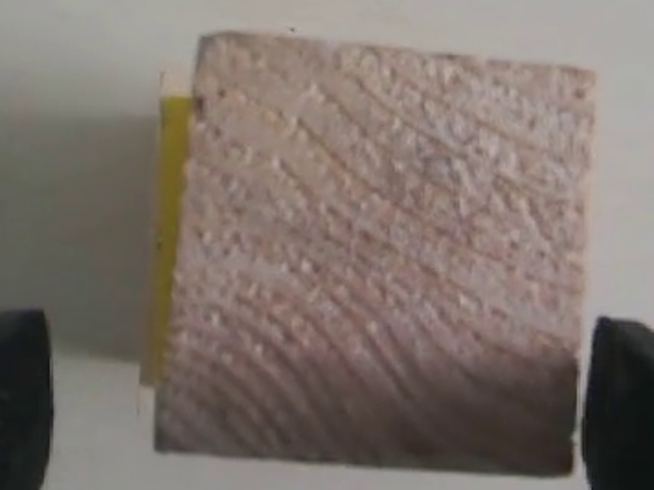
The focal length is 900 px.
### Depth of point <316, 333> from the viewer, in cm? Number only.
10.7

### Less than 20 cm from the camera: is that where point <377, 32> is? Answer yes or no.
no

### Tell me the distance from the viewpoint to point <133, 432>. Answer in cm. Number only.
28.9

### Does point <482, 393> appear closer to the camera than point <70, 246> in this picture? Answer yes or no.
yes

